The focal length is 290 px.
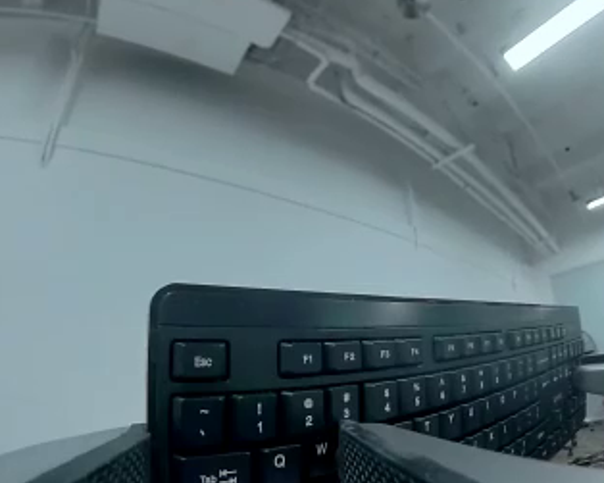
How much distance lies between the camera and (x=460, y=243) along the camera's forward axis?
119.17 inches

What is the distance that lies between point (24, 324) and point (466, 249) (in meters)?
3.656

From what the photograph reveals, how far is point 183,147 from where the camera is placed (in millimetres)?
1479

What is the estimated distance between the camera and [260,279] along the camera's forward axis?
56.98 inches

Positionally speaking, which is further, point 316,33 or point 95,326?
point 316,33

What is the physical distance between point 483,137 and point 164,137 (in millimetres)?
3508

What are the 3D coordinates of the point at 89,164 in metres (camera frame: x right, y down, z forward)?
(-0.970, -0.397, 1.132)

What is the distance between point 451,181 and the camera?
348.7 centimetres

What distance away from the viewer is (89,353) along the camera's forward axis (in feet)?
2.835

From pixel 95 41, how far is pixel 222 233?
1.543 meters

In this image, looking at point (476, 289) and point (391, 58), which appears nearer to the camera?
point (391, 58)

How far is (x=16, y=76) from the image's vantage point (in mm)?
1014

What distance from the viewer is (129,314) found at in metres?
1.016

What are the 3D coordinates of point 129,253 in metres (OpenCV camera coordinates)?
(-0.734, 0.035, 1.108)

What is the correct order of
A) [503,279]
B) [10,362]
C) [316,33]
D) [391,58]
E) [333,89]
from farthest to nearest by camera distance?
[503,279]
[391,58]
[333,89]
[316,33]
[10,362]

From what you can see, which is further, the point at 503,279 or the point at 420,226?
the point at 503,279

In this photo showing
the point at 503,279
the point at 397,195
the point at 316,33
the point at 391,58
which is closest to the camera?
the point at 316,33

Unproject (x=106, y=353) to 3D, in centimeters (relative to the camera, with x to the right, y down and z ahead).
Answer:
(-74.7, 42.5, 90.4)

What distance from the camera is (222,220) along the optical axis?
4.730 ft

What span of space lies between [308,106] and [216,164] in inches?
43.79

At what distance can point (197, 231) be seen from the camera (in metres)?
1.336

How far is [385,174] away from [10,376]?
2804mm

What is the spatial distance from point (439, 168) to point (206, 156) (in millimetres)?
1954
